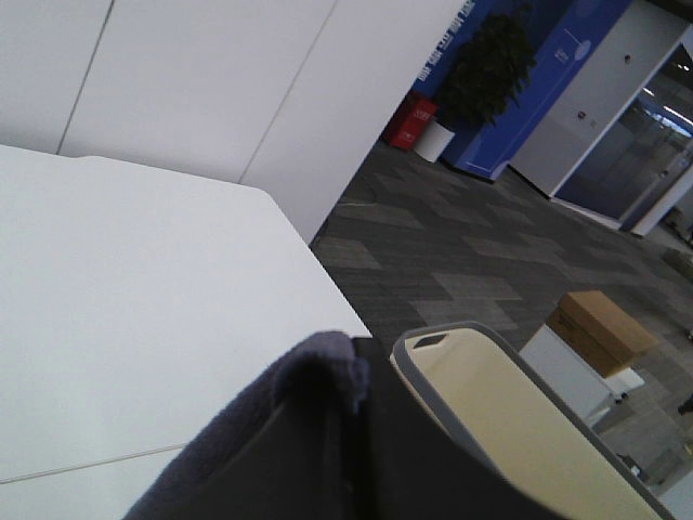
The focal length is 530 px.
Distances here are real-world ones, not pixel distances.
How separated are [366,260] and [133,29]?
7.052ft

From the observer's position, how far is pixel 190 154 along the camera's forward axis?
1140mm

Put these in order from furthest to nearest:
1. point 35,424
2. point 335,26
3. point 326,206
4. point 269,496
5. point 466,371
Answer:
point 326,206
point 335,26
point 466,371
point 35,424
point 269,496

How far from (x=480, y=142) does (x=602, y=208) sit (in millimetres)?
2290

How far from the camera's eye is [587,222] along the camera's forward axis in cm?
701.8

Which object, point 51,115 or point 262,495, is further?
point 51,115

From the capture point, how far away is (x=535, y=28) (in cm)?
554.6

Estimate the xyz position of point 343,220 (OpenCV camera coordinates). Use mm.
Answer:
(-3, -97, 3240)

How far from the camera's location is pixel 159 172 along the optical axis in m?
1.05

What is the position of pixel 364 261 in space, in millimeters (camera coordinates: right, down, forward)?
(110, 138, 2919)

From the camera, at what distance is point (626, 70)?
6.08 metres

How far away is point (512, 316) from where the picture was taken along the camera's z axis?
3388 millimetres

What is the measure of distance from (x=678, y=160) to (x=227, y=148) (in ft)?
23.14

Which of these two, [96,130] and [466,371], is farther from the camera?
[96,130]

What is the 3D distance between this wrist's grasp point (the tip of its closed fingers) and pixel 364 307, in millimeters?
2423

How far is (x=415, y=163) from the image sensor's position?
5220 mm

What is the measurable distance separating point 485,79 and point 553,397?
5148 millimetres

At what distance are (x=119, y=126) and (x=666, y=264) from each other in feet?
25.93

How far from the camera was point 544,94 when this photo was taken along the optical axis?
581.5cm

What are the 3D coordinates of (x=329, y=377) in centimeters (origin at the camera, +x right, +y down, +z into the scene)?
(-0.3, 2.5, 9.7)

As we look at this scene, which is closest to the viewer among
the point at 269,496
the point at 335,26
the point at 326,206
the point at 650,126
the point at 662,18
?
the point at 269,496

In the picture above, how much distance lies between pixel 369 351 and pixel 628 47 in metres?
7.08

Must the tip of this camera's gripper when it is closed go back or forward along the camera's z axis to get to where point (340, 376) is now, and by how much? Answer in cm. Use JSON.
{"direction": "back", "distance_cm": 2.3}

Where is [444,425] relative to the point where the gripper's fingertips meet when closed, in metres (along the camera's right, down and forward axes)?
(0.103, 0.161, 0.429)

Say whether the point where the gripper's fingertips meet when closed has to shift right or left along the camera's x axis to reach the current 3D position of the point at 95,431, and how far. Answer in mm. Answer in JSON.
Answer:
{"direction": "left", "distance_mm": 256}

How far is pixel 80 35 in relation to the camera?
86.4cm

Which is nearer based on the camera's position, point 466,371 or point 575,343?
point 466,371
